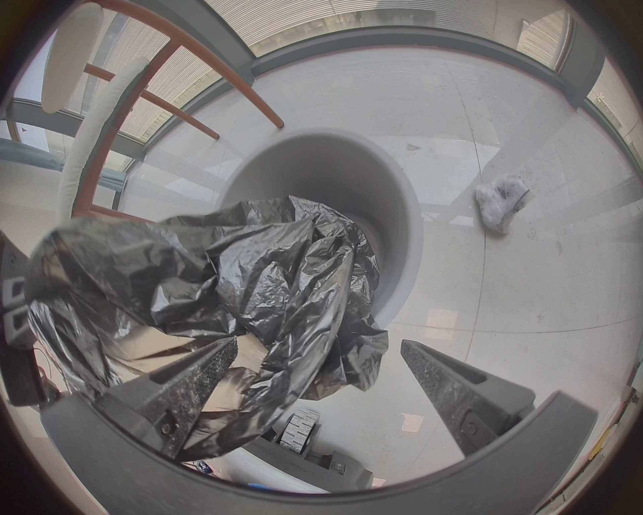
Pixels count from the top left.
(1) Tell which is farther away: point (419, 313) or point (245, 169). Answer in a sentence.
Solution: My answer is point (419, 313).
(2) which one closer to camera, point (222, 172) or point (474, 255)? Tell me briefly.
Solution: Point (474, 255), it seems.
(3) Estimate the distance that separates point (435, 115) and point (222, 172). Tell me briefly.
Solution: Close to 0.666 m.
